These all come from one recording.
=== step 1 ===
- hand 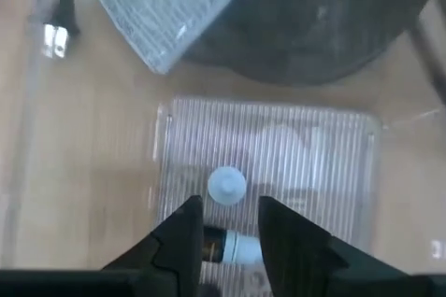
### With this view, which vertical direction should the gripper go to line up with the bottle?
down

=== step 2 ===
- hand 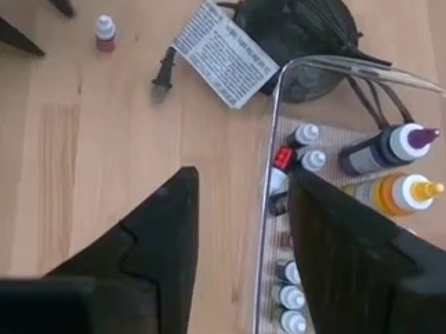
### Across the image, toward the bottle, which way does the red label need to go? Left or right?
right

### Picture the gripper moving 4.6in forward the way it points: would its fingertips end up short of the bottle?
Yep

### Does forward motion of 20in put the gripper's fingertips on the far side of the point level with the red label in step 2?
Yep

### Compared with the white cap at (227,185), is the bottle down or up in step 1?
down

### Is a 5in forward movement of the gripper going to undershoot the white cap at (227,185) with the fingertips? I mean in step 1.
Nope

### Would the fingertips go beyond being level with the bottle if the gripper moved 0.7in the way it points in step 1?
Nope

